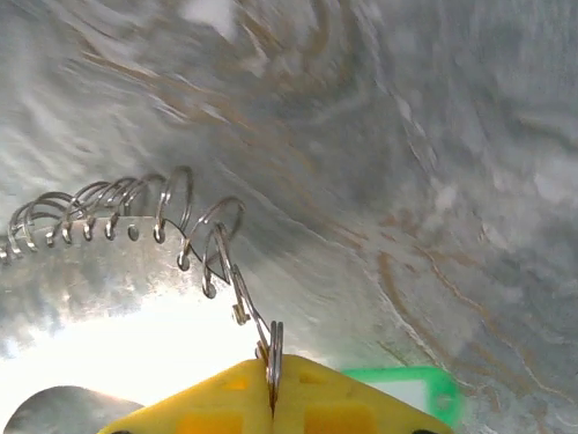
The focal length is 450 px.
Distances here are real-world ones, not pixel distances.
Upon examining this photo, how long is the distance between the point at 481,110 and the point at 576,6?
40 mm

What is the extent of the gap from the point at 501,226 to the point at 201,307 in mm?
103

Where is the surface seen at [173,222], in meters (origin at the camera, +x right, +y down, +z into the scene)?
(-0.043, 0.002, 0.165)

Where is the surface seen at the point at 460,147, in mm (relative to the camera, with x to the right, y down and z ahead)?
(54, -22, 146)

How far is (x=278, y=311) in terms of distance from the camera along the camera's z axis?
159 millimetres

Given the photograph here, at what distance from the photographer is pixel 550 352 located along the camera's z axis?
0.469 ft

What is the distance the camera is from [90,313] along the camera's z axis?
16.8 centimetres

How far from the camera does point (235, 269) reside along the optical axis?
0.520 ft

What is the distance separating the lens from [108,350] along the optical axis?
6.62 inches

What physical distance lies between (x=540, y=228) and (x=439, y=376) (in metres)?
0.057

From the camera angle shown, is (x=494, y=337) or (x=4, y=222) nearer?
(x=494, y=337)

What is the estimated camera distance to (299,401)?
0.240ft

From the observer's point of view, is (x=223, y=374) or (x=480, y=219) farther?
(x=480, y=219)

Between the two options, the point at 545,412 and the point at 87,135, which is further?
the point at 87,135

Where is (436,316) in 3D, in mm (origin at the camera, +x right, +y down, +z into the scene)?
(48, 32, 149)

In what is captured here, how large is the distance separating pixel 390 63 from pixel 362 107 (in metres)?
0.017

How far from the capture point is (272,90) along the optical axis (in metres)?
0.157

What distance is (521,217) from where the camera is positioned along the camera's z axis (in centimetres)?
14.3

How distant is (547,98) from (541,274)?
5.4cm

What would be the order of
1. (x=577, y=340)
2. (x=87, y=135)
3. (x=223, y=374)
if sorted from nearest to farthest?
(x=223, y=374)
(x=577, y=340)
(x=87, y=135)

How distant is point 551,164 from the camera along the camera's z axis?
0.141 metres

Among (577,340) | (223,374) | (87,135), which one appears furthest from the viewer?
(87,135)

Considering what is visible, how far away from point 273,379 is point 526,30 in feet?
0.426
